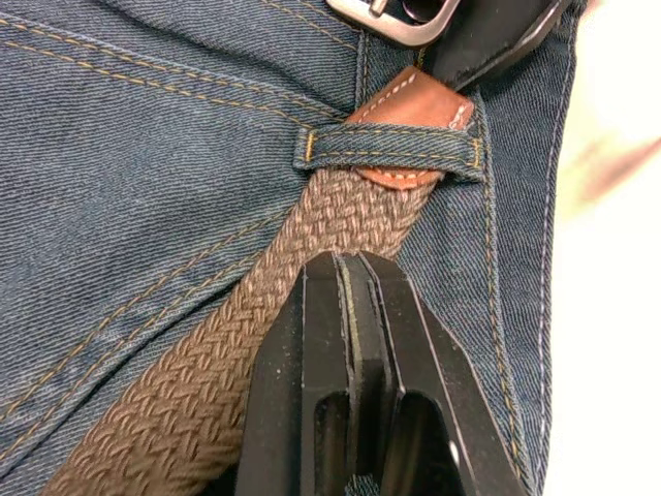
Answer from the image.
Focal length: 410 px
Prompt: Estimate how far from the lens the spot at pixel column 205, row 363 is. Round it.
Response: 9 cm

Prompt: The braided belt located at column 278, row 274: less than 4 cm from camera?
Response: nope

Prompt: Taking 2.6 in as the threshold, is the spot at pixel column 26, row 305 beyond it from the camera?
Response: yep

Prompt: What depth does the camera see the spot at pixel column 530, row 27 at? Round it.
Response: 10 cm

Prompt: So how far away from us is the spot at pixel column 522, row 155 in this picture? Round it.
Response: 12 cm

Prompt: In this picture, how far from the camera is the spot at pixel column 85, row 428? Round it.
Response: 9 cm

